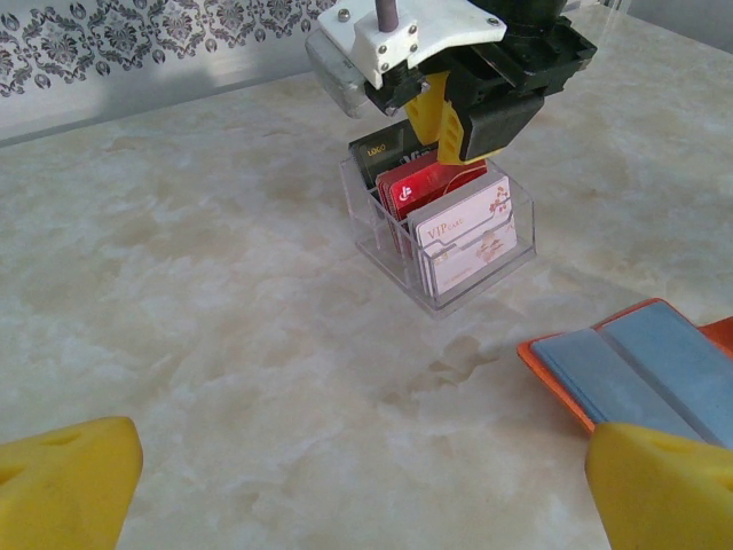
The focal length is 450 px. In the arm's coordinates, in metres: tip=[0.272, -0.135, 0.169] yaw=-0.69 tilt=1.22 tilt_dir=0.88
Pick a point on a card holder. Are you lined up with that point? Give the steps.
Card holder: at (416, 266)
Spot straight below the gripper: below the image
Offset right in the image ~ 0.038 m
Offset up in the image ~ 0.178 m
Image right, in the arm's axes = (cos(yaw), sin(yaw)) = (cos(-0.69), sin(-0.69)) = (0.771, -0.637)
Image up, in the arm's axes = (-sin(yaw), cos(yaw)) = (0.637, 0.771)
Move = offset right * image right + offset up * image up = 0.038 * (0.771, -0.637) + 0.178 * (0.637, 0.771) = (0.143, 0.113) m
Target = tip + move = (0.272, -0.135) + (0.143, 0.113) = (0.415, -0.022) m
Distance to move = sqrt(0.143**2 + 0.113**2) = 0.182 m
Lined up (within 0.02 m)? 0.182 >= 0.02, so no
